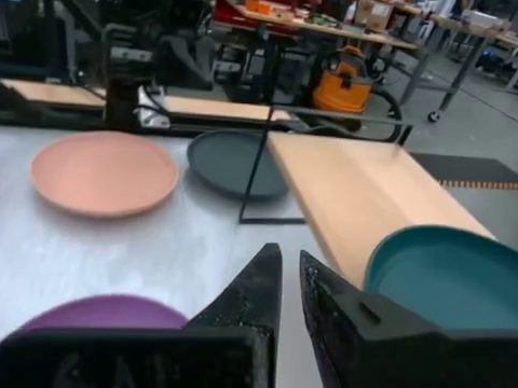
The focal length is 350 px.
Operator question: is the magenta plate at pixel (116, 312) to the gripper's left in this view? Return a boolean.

True

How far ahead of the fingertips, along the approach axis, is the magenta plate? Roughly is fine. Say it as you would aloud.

Seventeen centimetres

